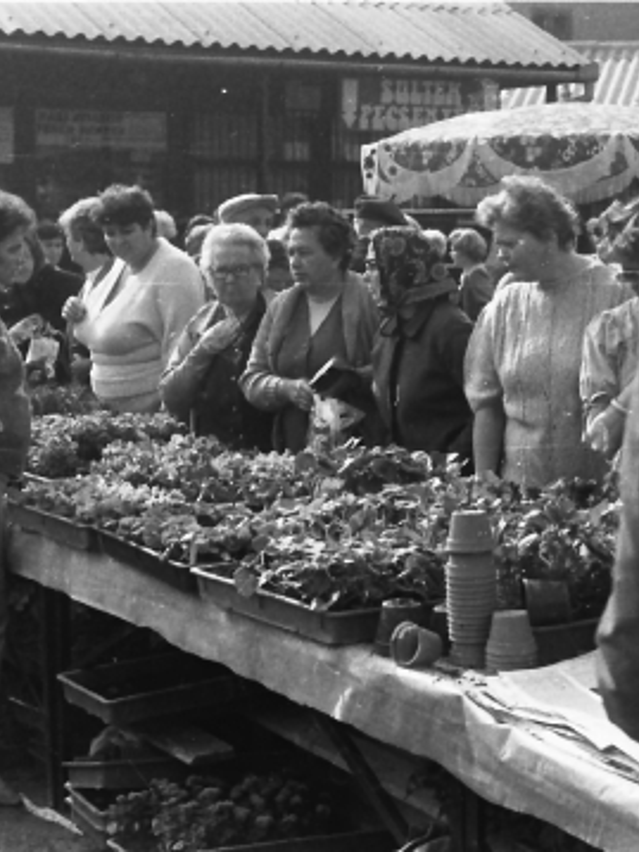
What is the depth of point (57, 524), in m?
5.369
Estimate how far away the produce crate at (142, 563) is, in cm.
482.2
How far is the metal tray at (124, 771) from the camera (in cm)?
509.0
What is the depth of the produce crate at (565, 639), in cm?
372.3
